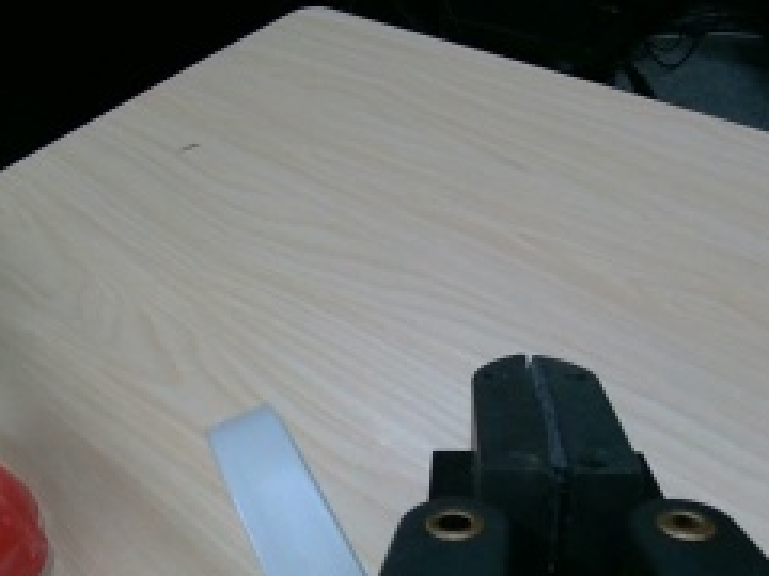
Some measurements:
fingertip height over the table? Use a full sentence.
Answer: The fingertips are 17.4 cm off the table.
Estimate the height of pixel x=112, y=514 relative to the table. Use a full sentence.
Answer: Pixel x=112, y=514 is 0.0 cm above the table.
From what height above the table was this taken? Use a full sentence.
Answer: The camera is 26.7 cm above the table.
